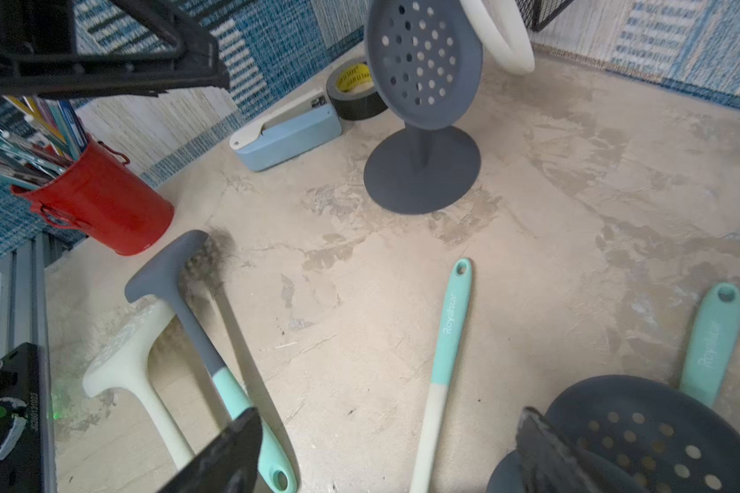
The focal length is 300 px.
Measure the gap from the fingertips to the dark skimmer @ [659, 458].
approx. 171 millimeters

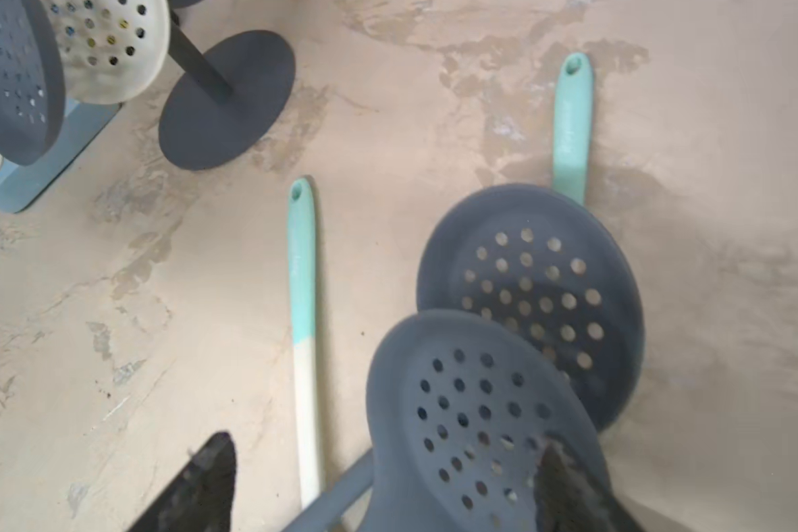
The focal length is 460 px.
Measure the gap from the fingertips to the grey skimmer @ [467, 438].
approx. 103 millimeters

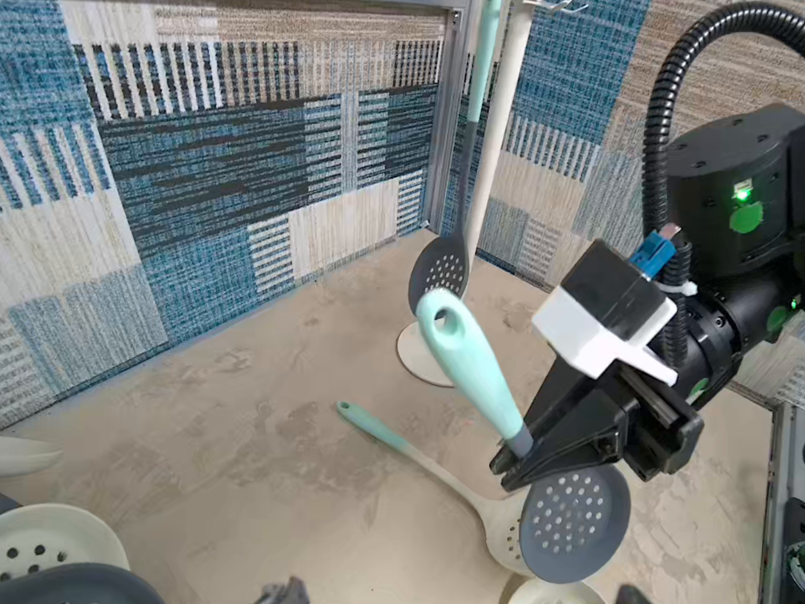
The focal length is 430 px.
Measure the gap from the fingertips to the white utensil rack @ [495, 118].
approx. 437 millimeters

